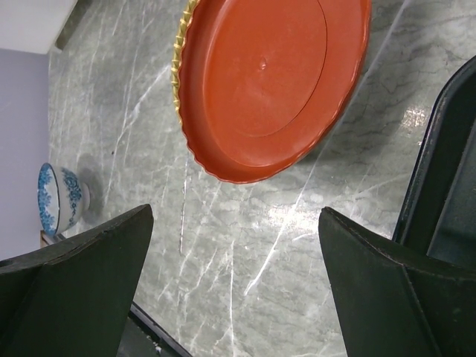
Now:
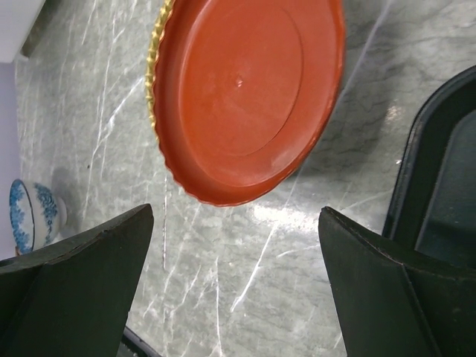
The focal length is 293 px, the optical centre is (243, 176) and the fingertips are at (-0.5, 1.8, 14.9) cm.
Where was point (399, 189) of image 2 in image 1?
[418, 171]
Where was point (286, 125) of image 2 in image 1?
[308, 105]
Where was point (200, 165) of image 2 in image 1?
[220, 146]
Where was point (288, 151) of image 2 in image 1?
[309, 130]
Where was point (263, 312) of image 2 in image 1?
[277, 296]
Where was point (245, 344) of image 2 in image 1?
[257, 328]
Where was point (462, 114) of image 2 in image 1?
out of view
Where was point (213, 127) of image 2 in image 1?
[236, 110]
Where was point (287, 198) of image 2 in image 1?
[305, 181]
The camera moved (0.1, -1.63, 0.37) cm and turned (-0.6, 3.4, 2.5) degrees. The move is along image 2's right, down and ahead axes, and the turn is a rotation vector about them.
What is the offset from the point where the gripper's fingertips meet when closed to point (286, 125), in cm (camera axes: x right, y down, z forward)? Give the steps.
Same point in image 1: (308, 105)
Lens distortion: small
With the camera's turn undone = (308, 105) rotated by (0.6, -3.4, -2.5) degrees = (287, 100)
Parallax in y = 100 - 125 = -25 px
Pixels from centre = 100 - 176 = -76 px
Depth = (focal length * move down - pixels from centre * move ahead) / parallax = (293 * (-1.63) - (-76) * 0.37) / (-25) = (-477.59 - (-28.12)) / (-25) = -449.47 / (-25) = 18.0 cm
Right of the camera = (x - centre x) * depth / focal length = (286 - 243) * 18.0 / 293 = 2.6 cm
Down from the camera = (y - centre y) * depth / focal length = (125 - 176) * 18.0 / 293 = -3.1 cm
Offset = (right, down, depth) - fingertips = (2.6, -3.1, 18.0) - (-0.5, 1.8, 14.9) = (3.1, -4.9, 3.1) cm
Between the fingers? no
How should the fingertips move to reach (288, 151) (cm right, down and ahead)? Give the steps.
Same point in image 1: (309, 130)
Lens distortion: small
With the camera's turn undone = (309, 130) rotated by (0.6, -3.4, -2.5) degrees = (289, 125)
Parallax in y = 125 - 151 = -26 px
Pixels from centre = 125 - 176 = -51 px
Depth = (focal length * move down - pixels from centre * move ahead) / parallax = (293 * (-1.63) - (-51) * 0.37) / (-26) = (-477.59 - (-18.87)) / (-26) = -458.72 / (-26) = 17.6 cm
Right of the camera = (x - centre x) * depth / focal length = (288 - 243) * 17.6 / 293 = 2.7 cm
Down from the camera = (y - centre y) * depth / focal length = (151 - 176) * 17.6 / 293 = -1.5 cm
Offset = (right, down, depth) - fingertips = (2.7, -1.5, 17.6) - (-0.5, 1.8, 14.9) = (3.2, -3.3, 2.7) cm
Between the fingers? no
